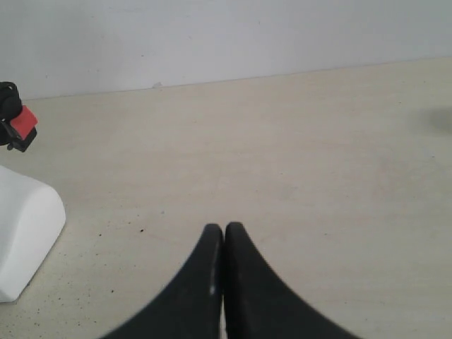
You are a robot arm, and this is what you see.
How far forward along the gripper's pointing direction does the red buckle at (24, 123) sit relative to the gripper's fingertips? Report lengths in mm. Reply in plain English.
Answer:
Only counting the approach direction, the red buckle at (24, 123) is forward of the fingertip plane by 211 mm.
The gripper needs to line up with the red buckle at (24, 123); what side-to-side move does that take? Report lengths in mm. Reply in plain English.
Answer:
Relative to the jaws, the side-to-side position of the red buckle at (24, 123) is 180 mm to the left.
